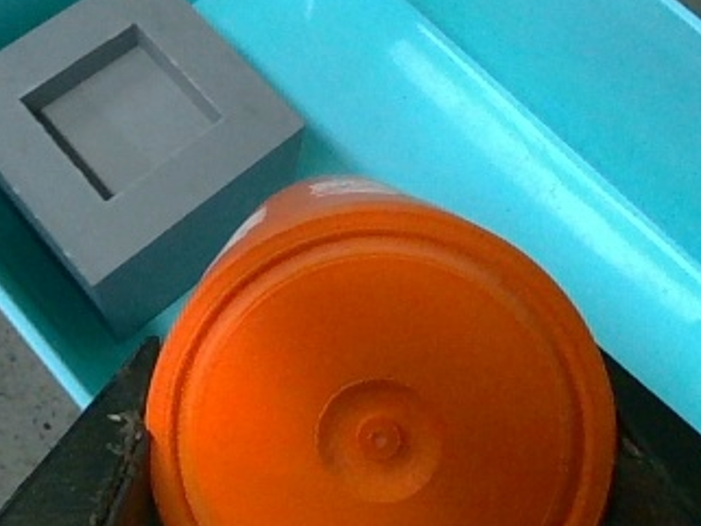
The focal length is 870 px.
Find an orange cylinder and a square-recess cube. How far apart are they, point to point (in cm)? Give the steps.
Orange cylinder: at (381, 415), depth: about 8.4 cm
Square-recess cube: at (119, 121), depth: about 30.9 cm
Offset in the image plane: about 7.7 cm
Depth offset = 30.9 - 8.4 = 22.5 cm
Total distance = sqrt(offset in the image plane^2 + depth offset^2) = sqrt(7.7^2 + 22.5^2) = 23.8 cm
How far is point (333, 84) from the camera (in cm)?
39.5
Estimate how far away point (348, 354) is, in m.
0.084
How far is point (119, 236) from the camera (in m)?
0.275
